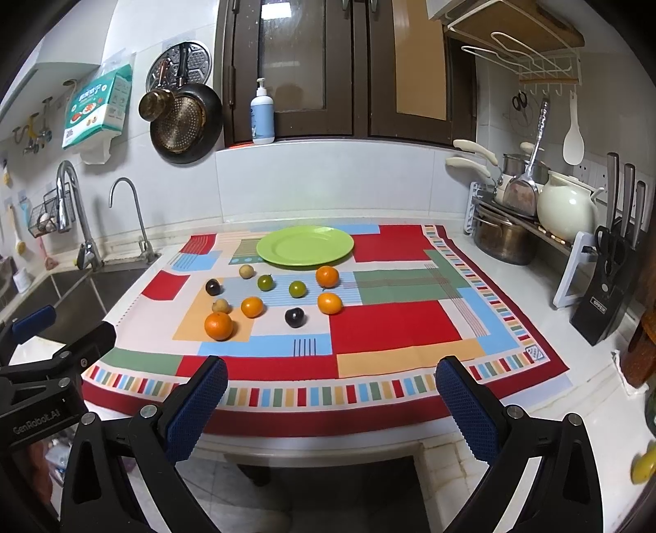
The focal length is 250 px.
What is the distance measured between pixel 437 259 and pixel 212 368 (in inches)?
21.34

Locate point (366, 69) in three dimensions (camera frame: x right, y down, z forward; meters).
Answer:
(0.095, -0.585, 0.508)

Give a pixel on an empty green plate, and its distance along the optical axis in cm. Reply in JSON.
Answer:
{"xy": [304, 245], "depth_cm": 59.0}

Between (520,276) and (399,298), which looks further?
(520,276)

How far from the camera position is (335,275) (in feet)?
1.40

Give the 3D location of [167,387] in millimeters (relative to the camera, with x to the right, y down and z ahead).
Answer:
(-205, 131, 246)

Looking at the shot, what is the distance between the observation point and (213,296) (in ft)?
1.37

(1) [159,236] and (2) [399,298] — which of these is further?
(1) [159,236]

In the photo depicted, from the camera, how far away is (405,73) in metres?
0.52

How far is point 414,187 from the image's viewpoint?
0.64 m

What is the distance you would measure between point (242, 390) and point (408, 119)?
750mm

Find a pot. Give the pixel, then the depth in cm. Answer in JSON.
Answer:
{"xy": [502, 240], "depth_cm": 52.1}

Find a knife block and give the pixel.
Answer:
(607, 299)

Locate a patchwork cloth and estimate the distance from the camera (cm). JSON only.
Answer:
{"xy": [394, 328], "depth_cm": 35.0}

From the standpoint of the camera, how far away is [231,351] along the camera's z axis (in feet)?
1.01

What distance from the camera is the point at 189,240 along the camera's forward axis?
0.62 meters

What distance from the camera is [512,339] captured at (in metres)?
0.31

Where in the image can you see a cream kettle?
(568,211)

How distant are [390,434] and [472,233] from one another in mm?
669

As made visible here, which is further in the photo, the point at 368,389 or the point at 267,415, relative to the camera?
the point at 368,389

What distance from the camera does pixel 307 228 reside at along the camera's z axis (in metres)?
0.65

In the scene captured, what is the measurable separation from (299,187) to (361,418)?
1.845ft
